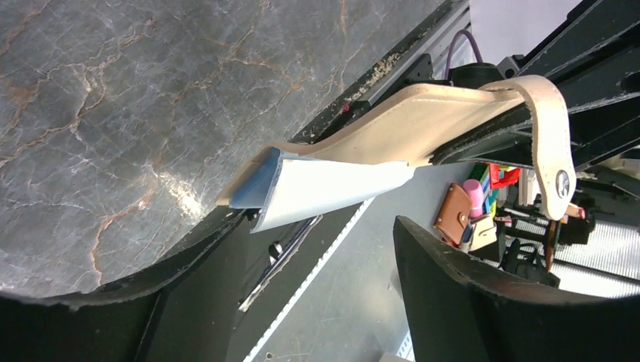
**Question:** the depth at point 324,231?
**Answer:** The depth is 39.2 cm.

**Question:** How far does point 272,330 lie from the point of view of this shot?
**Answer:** About 35.3 cm.

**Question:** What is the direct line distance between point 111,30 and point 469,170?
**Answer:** Close to 75.1 cm.

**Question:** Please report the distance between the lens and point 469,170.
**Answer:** Roughly 77.8 cm.

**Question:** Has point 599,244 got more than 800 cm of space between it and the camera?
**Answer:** no

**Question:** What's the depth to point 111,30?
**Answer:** It's 20.5 cm away.

